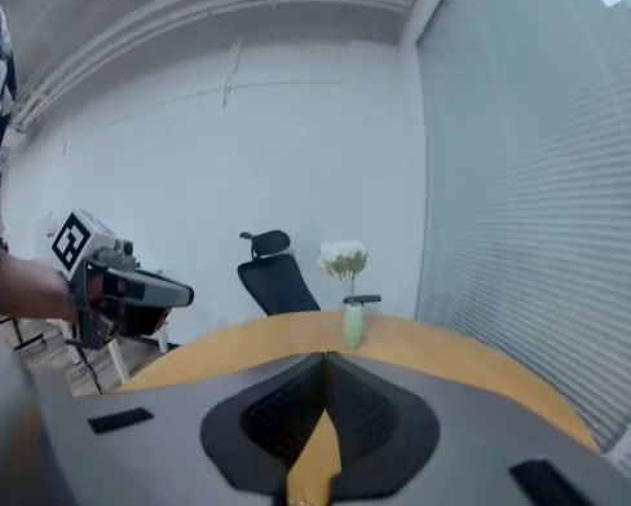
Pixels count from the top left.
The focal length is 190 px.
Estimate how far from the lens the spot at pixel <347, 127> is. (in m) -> 1.193 m
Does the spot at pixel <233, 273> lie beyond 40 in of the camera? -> Yes
